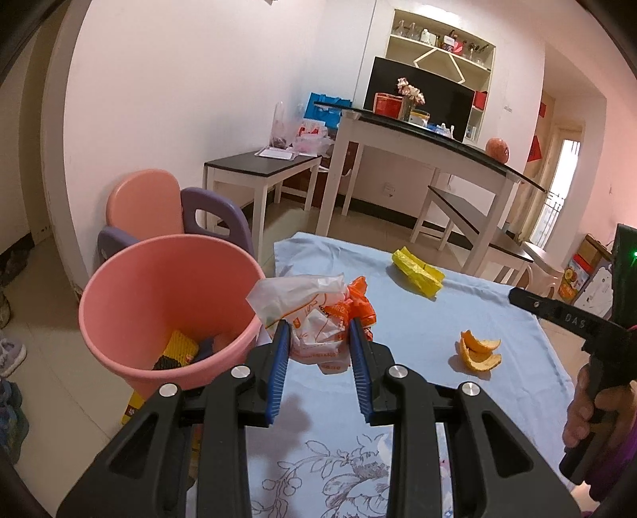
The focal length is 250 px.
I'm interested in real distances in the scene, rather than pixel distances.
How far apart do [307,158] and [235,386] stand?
4.661 ft

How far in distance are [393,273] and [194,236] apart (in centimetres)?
31.0

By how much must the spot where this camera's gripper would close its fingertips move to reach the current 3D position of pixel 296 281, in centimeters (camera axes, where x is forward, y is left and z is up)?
(0.7, 1.3, 2.4)

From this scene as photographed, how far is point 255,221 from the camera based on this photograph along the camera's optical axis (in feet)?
3.330

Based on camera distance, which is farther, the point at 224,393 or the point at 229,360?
the point at 229,360

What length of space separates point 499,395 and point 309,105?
6.392 feet

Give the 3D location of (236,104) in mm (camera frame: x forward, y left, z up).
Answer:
(955, 397, 761)

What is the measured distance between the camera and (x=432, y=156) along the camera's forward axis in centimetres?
67.6

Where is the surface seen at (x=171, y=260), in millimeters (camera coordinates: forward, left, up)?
(307, 212, 3)

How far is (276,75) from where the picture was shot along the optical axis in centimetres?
114.4

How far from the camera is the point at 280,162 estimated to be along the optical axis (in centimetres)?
111.9

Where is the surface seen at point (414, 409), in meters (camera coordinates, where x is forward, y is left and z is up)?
(0.057, -0.027, -0.042)

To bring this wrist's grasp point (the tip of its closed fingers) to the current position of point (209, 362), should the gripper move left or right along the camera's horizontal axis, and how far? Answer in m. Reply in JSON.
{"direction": "left", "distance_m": 0.086}

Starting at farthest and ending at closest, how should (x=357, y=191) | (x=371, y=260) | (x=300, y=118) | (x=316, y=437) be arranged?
(x=357, y=191)
(x=300, y=118)
(x=371, y=260)
(x=316, y=437)

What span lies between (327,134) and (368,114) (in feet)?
3.986

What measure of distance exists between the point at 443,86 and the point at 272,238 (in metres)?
1.518

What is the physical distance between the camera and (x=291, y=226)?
5.189 ft

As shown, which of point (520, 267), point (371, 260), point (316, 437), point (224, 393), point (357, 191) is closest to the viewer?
point (224, 393)

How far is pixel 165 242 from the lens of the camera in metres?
0.294

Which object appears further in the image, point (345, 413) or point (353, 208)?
point (353, 208)

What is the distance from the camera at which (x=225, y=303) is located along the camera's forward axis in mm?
332

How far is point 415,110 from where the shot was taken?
891mm

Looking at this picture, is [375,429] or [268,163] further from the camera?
[268,163]

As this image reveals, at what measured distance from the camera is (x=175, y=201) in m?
0.691

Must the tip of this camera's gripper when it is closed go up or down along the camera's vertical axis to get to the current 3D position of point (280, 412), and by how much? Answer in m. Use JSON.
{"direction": "down", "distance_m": 0.087}

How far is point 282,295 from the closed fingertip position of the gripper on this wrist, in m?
0.026

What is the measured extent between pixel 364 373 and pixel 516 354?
1.245 feet
